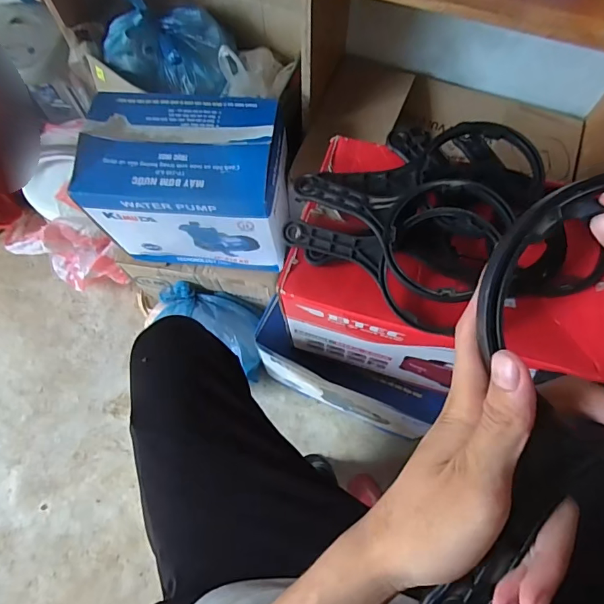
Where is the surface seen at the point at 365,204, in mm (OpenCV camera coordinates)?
(69, -107, 484)

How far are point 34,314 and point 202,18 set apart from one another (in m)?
0.794

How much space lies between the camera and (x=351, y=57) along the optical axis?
0.915 meters

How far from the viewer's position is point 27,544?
93.4 cm

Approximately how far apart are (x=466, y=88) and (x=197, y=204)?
1.856 ft

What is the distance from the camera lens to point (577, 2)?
55.8 centimetres

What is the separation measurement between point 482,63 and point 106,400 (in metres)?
1.074

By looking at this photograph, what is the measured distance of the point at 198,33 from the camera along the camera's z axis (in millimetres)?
859

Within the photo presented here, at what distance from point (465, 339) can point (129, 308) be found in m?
1.053

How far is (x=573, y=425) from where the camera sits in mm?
217

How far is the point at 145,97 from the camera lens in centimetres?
75.6

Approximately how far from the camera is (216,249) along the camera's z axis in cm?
84.1

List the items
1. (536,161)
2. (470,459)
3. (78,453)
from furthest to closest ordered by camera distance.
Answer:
(78,453) → (536,161) → (470,459)

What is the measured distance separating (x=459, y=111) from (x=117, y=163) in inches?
24.86

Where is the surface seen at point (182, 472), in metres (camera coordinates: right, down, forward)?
(-0.127, 0.181, 0.473)

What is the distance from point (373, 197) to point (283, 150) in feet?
1.109

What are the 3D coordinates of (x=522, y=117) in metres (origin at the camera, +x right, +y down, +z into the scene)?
(0.398, -0.332, 0.801)

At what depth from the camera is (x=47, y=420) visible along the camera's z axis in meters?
1.024

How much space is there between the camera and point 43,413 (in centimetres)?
102.7

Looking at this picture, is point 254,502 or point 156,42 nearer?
point 254,502

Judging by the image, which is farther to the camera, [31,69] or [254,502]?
[31,69]

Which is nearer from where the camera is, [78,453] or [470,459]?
[470,459]

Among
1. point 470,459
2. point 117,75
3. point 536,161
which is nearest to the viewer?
point 470,459
